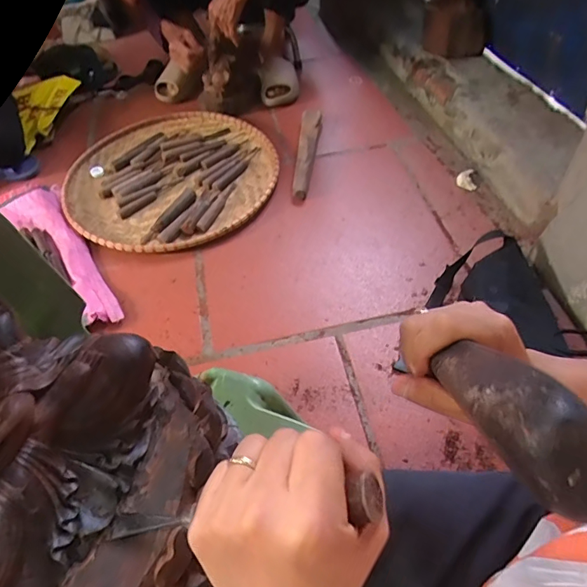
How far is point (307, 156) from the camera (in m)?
1.04
